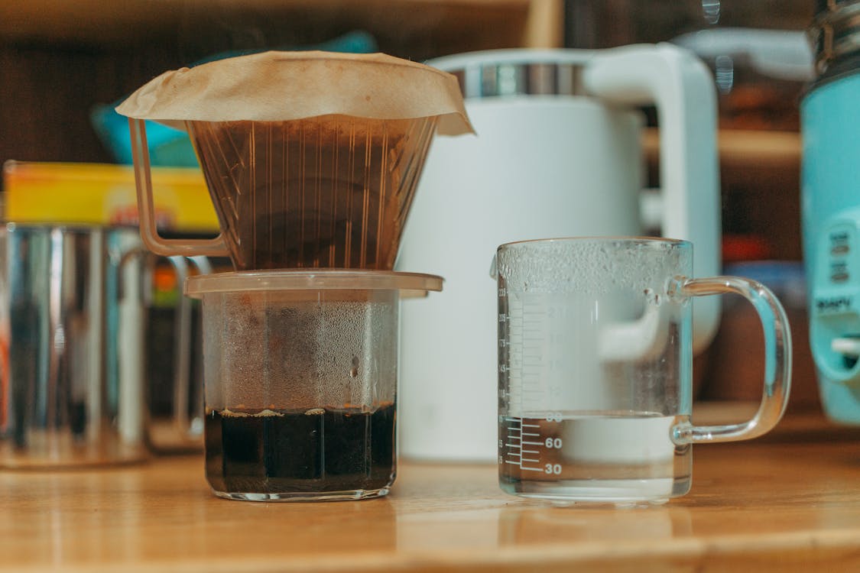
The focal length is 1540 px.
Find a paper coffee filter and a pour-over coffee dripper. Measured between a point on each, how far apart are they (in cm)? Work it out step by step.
Paper coffee filter: at (302, 90), depth ~ 65.1 cm
Pour-over coffee dripper: at (289, 221), depth ~ 68.1 cm
Difference across the image ~ 5.5 cm
Depth difference = 68.1 - 65.1 = 3.0 cm
Straight-line distance = sqrt(difference across the image**2 + depth difference**2) = sqrt(5.5**2 + 3.0**2) = 6.3 cm
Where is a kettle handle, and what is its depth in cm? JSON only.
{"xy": [678, 149], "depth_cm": 81.6}
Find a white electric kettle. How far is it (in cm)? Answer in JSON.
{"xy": [541, 195], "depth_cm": 84.8}
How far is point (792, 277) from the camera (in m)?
1.081
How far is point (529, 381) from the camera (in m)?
0.672
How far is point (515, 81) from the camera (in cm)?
86.9
